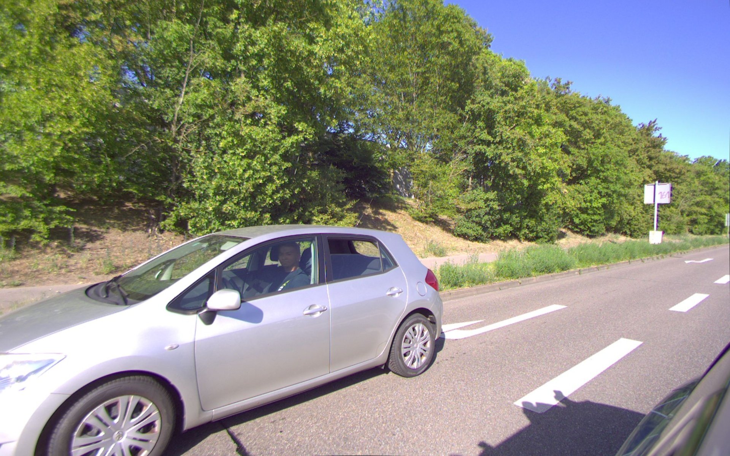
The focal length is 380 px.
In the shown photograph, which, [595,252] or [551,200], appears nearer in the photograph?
[595,252]

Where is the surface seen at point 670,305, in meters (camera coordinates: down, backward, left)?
(1.54, -7.39, -6.09)

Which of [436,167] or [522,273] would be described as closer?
[522,273]

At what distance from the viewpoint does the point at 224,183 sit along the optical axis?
9.39 meters

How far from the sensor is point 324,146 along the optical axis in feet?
53.0

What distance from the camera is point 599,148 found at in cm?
2526

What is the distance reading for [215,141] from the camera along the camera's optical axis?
408 inches

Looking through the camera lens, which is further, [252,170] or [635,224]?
[635,224]

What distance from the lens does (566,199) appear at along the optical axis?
21.3 m

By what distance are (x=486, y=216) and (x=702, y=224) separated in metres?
59.7

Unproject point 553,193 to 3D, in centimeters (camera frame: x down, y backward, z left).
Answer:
(-159, -2038, -1046)

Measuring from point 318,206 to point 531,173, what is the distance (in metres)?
13.1

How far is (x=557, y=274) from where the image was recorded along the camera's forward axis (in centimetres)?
1137

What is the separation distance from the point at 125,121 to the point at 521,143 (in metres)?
14.9

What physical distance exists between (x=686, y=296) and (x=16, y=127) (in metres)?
14.4

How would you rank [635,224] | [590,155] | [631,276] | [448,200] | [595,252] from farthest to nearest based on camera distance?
1. [635,224]
2. [590,155]
3. [448,200]
4. [595,252]
5. [631,276]

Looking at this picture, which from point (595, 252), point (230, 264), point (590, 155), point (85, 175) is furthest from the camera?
point (590, 155)

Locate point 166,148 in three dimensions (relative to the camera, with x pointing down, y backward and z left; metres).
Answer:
(-1.95, -10.17, 5.22)

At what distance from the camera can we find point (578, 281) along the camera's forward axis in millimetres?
10665

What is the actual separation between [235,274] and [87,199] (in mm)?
8968

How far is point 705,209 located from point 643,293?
66426 mm

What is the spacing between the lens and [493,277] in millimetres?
9323

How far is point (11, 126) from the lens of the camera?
7653mm
